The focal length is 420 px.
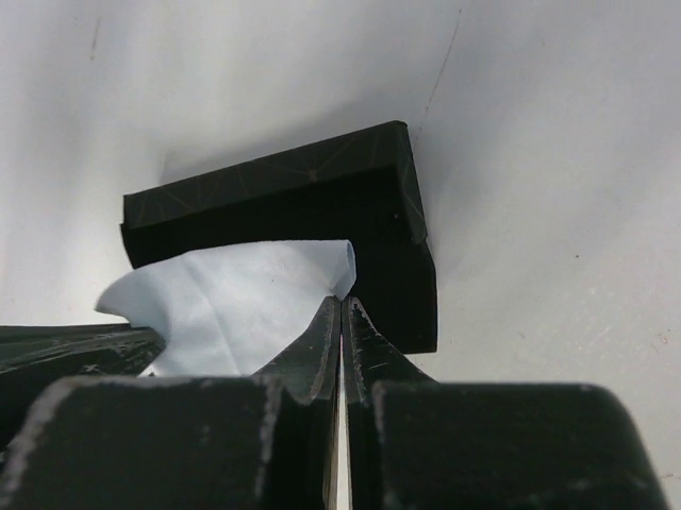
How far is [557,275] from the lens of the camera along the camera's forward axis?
0.600ft

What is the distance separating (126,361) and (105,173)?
145 mm

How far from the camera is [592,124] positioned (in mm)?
166

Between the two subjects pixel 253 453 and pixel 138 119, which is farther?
pixel 138 119

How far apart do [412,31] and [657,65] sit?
0.096m

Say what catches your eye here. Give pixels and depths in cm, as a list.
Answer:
- case (277, 196): 20.0 cm
- cloth (234, 304): 18.0 cm

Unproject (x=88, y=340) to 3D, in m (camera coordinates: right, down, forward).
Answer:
(-0.104, 0.033, 0.166)

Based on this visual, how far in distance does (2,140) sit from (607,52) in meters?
0.378

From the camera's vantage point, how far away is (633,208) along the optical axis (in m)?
0.167

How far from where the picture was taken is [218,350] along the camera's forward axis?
0.194 metres

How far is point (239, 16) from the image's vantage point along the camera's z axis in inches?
8.33

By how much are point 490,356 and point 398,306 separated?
0.050 meters

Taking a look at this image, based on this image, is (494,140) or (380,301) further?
(380,301)

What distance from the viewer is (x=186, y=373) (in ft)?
0.675

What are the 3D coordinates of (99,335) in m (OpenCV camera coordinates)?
(-0.102, 0.032, 0.170)

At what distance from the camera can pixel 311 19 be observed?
0.199m

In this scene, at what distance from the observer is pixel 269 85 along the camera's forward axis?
0.214 metres

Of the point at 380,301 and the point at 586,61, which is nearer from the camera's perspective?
the point at 586,61
